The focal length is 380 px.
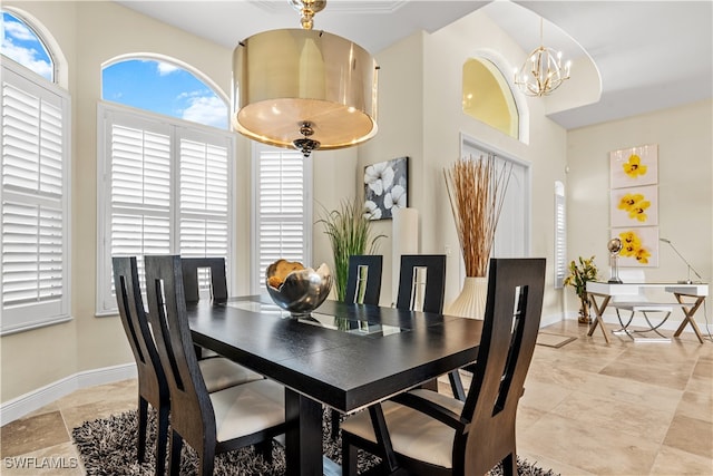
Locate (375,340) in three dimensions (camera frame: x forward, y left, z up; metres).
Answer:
(1.45, -0.07, -0.39)

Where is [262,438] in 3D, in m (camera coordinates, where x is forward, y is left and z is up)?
(1.42, 0.35, -0.75)

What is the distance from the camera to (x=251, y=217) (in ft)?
13.1

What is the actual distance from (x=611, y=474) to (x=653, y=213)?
5025 mm

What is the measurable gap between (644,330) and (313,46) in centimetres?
595

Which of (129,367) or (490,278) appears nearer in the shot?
(490,278)

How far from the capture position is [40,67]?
279 centimetres

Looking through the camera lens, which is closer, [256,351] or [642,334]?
[256,351]

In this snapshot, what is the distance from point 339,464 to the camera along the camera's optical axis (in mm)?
1746

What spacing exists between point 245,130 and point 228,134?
221 centimetres

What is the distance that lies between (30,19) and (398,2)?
2.73 meters

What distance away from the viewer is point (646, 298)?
536cm

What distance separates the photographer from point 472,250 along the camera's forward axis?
361cm

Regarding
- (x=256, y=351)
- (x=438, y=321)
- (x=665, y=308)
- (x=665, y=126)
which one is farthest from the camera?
(x=665, y=126)

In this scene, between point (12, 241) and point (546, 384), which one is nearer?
point (12, 241)

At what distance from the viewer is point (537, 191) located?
5477mm

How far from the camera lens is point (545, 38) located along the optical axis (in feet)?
16.3

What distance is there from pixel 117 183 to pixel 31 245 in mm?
804

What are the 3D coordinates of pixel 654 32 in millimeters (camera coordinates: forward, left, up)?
(3631, -2834, 1950)

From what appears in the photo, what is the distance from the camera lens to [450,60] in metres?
4.01

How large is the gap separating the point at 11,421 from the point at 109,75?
2701mm

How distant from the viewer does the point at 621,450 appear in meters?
2.07

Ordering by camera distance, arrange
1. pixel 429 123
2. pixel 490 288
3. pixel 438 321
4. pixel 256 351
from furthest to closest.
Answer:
pixel 429 123, pixel 438 321, pixel 256 351, pixel 490 288
